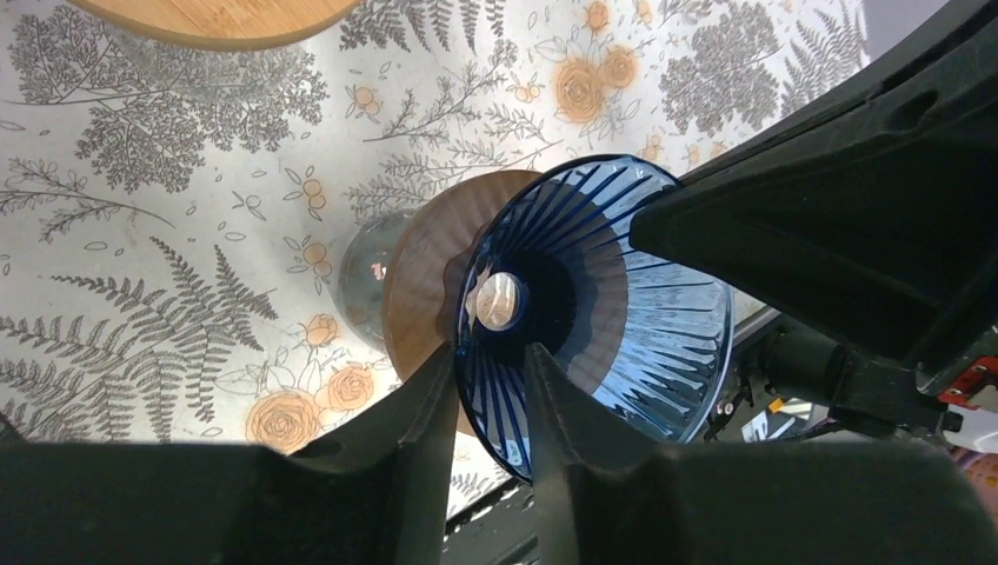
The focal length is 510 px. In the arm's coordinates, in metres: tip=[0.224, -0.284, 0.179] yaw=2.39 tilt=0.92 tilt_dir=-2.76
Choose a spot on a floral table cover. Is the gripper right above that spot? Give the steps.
Floral table cover: pixel (203, 165)
Spot straight below the gripper: (356, 302)
Error right in the image ≈ -0.077 m
Error up in the image ≈ 0.073 m
Image right, in the arm's axes = (cos(yaw), sin(yaw)) = (cos(2.39), sin(2.39)) = (-0.731, 0.683)
Image up, in the arm's axes = (-sin(yaw), cos(yaw)) = (-0.683, -0.731)
Move = error right · image right + error up · image up = -0.077 · (-0.731, 0.683) + 0.073 · (-0.683, -0.731) = (0.006, -0.106) m
Goal = tip + move = (0.224, -0.284) + (0.006, -0.106) = (0.230, -0.390) m
Length of the move = √(0.006² + (-0.106)²) = 0.106 m
Lined up (within 0.02 m)? 0.106 ≥ 0.02, so no
